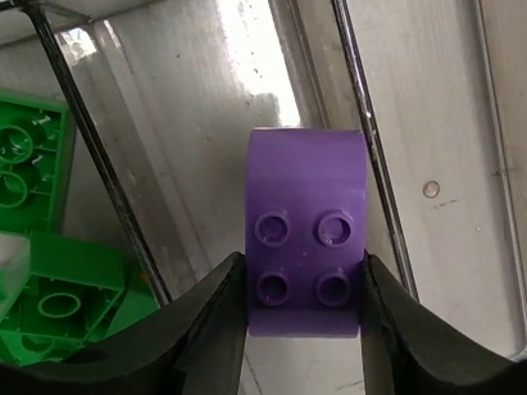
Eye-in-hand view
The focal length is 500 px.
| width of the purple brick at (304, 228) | 32 millimetres |
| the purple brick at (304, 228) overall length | 58 millimetres |
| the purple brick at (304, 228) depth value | 132 millimetres |
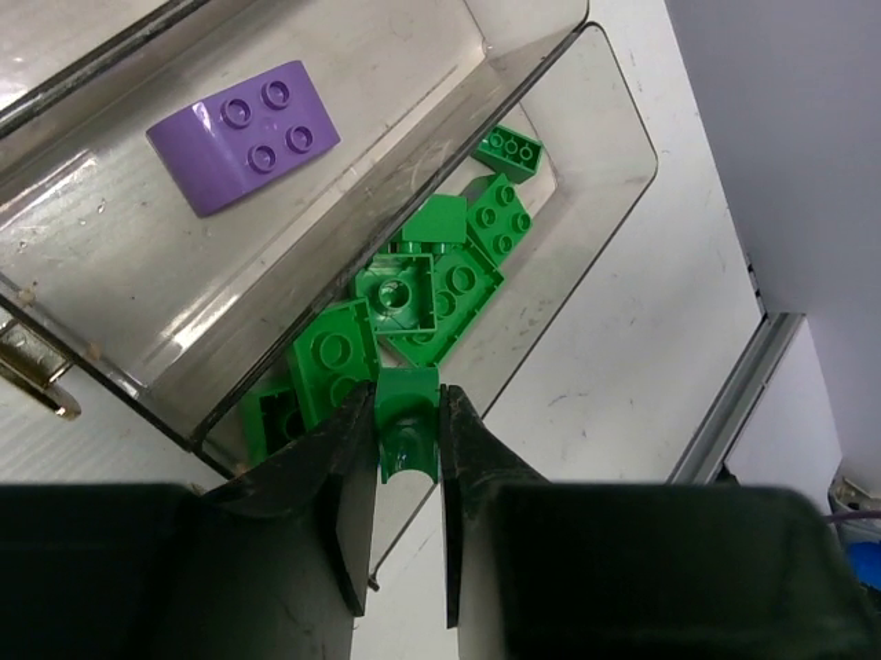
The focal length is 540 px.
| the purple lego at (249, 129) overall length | 58 millimetres |
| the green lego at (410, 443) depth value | 138 millimetres |
